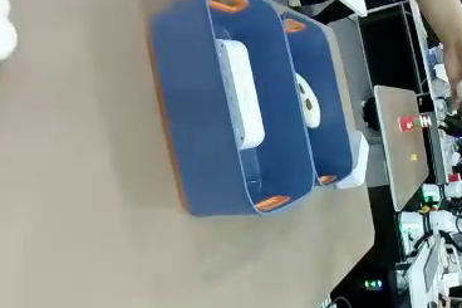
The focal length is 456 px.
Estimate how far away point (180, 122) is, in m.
0.496
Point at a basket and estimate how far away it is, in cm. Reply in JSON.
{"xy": [185, 125], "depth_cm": 49.5}
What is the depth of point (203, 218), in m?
0.560
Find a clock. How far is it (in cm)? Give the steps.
Pixel: (239, 93)
Endpoints: (230, 41), (252, 148)
Span in pixels = √((252 − 230)² + (148 − 41)²) = 109 px
Physical span ≈ 13.1 cm
Depth = focal length × physical span ÷ span in pixels = 456 × 13.1 ÷ 109 = 54.8 cm
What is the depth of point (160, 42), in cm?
48.4
